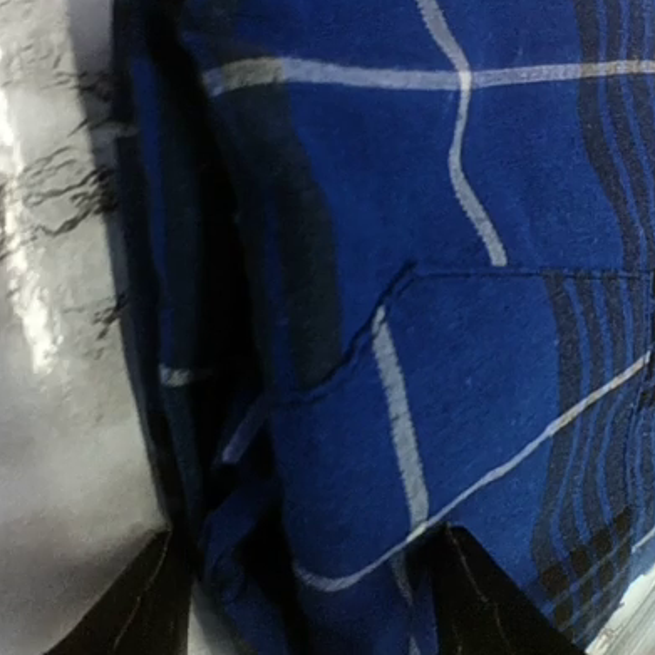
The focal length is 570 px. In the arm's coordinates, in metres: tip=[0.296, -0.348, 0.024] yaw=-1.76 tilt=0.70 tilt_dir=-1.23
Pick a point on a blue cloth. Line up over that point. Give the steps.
Blue cloth: at (456, 198)
Going straight down, the gripper lands at: (311, 558)
Offset right in the picture ≈ 0.013 m
Offset up in the picture ≈ 0.064 m
Picture right, in the arm's axes = (cos(yaw), sin(yaw)) = (cos(-1.76), sin(-1.76)) = (-0.188, -0.982)
Picture up, in the arm's axes = (-sin(yaw), cos(yaw)) = (0.982, -0.188)
Move = offset right × picture right + offset up × picture up = 0.013 × (-0.188, -0.982) + 0.064 × (0.982, -0.188) = (0.060, -0.025) m
New position = tip + move = (0.296, -0.348) + (0.060, -0.025) = (0.356, -0.373) m
Length of the move = √(0.060² + (-0.025)²) = 0.065 m
Lined up to begin with (within 0.02 m)? 0.065 ≥ 0.02, so no
